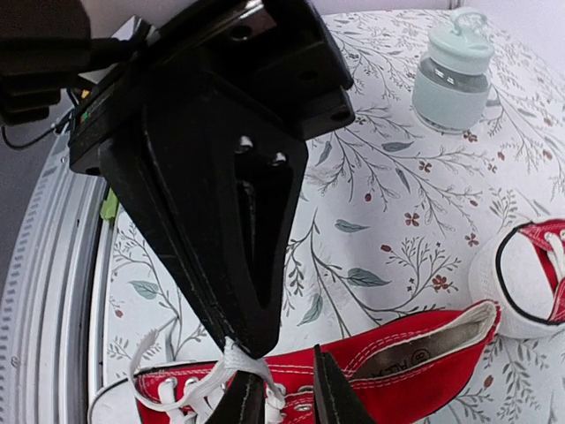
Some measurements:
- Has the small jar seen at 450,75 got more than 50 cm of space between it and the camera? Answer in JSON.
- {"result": false}
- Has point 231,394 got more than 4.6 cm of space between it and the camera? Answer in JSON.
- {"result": true}
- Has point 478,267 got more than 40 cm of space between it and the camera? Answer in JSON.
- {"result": false}
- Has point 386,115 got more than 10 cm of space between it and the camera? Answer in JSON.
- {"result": true}
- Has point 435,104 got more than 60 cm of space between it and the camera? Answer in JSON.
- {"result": false}
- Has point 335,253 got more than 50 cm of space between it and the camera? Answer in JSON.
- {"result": false}
